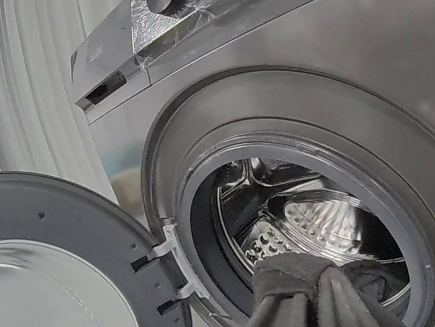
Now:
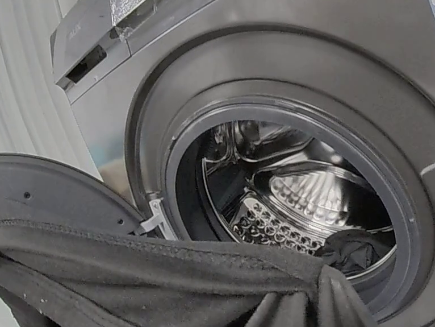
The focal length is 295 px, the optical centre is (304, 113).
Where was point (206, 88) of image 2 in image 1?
[226, 123]
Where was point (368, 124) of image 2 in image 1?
[388, 170]
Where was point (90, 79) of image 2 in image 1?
[110, 102]
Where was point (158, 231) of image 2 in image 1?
[170, 256]
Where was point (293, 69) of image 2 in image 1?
[315, 111]
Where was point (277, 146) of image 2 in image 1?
[293, 172]
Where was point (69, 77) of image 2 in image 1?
[89, 98]
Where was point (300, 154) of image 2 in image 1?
[315, 181]
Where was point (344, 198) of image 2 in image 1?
[358, 226]
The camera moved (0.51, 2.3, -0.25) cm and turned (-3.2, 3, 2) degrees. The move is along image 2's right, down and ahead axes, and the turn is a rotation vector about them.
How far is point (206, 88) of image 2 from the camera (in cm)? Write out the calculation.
Match in image 1: (226, 123)
Lens distortion: small
Without the rotation = (226, 123) rotated by (3.2, -3, -2) degrees = (209, 110)
Parallax in y = 110 - 88 = 22 px
Pixels from centre = 110 - 113 = -3 px
Depth = (focal length · move down - pixels from centre · move ahead) / parallax = (295 · 2.3 - (-3) · (-0.25)) / 22 = (678.5 - 0.75) / 22 = 677.75 / 22 = 30.8 cm
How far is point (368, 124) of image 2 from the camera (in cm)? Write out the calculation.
Match in image 1: (388, 170)
Lens distortion: small
Without the rotation = (388, 170) rotated by (3.2, -3, -2) degrees = (372, 150)
Parallax in y = 150 - 124 = 26 px
Pixels from centre = 150 - 113 = 37 px
Depth = (focal length · move down - pixels from centre · move ahead) / parallax = (295 · 2.3 - 37 · (-0.25)) / 26 = (678.5 - (-9.25)) / 26 = 687.75 / 26 = 26.5 cm
